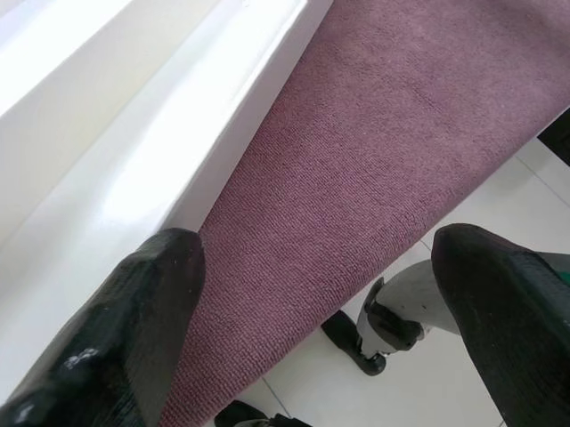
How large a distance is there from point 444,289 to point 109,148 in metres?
0.130

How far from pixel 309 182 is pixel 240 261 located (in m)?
0.051

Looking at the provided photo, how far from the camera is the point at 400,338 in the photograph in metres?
0.506

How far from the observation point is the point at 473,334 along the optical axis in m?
0.083

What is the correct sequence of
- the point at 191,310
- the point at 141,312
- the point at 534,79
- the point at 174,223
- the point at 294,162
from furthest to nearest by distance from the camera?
the point at 534,79, the point at 294,162, the point at 174,223, the point at 191,310, the point at 141,312

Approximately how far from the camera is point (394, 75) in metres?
0.204

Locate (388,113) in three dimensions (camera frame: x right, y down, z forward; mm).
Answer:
(53, -52, 190)

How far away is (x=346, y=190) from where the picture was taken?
0.164 meters

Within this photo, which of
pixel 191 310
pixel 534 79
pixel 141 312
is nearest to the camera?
pixel 141 312

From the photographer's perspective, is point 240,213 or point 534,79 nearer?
point 240,213

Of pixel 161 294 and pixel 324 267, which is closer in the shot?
pixel 161 294

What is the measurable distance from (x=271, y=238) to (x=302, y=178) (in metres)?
0.036

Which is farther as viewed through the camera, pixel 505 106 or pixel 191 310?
pixel 505 106

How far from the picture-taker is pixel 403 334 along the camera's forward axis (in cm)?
50.0

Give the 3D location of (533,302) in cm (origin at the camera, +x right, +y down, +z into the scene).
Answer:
(4.4, 1.6, 6.4)

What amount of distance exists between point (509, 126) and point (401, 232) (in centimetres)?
10.1

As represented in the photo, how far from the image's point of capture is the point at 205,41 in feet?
0.538

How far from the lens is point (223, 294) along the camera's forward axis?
0.439ft

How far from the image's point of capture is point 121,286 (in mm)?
64

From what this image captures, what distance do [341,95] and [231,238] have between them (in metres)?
0.100

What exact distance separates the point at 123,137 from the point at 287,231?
76mm

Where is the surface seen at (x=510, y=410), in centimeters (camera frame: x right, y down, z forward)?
(4.3, 3.8, 7.0)

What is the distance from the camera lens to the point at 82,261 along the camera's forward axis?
0.385 ft
